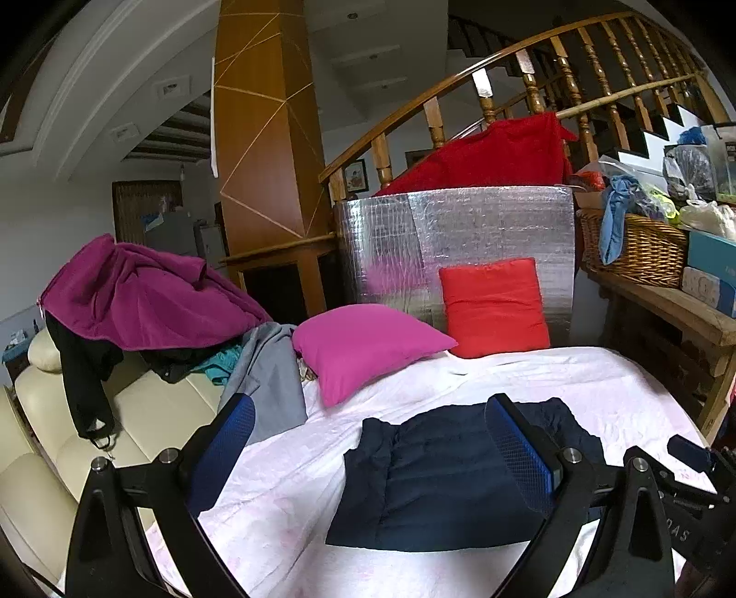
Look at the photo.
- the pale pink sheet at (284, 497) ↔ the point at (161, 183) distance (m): 5.07
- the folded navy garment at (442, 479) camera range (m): 0.40
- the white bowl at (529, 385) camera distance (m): not in view
